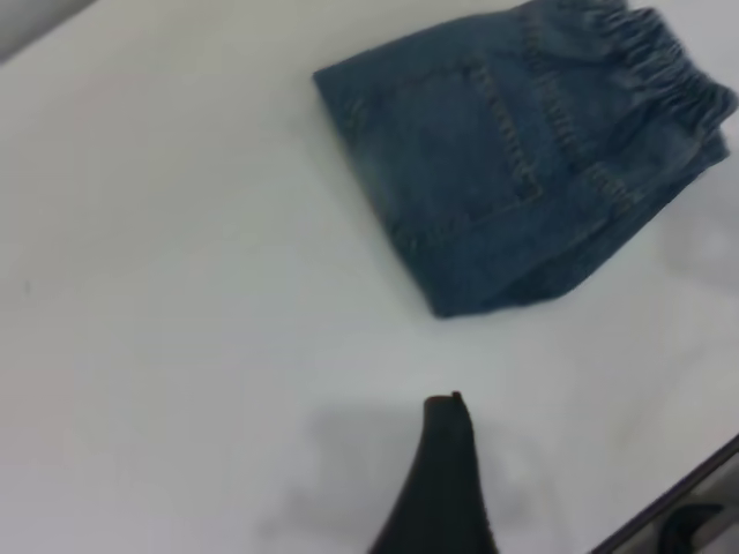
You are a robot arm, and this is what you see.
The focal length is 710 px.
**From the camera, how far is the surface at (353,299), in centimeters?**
49.6 cm

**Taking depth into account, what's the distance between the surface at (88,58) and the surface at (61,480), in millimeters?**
307 mm

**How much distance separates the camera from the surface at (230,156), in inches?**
20.3 in

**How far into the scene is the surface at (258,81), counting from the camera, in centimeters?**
52.9 cm

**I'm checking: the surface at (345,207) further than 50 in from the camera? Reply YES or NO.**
NO

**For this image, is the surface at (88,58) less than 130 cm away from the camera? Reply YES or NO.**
YES

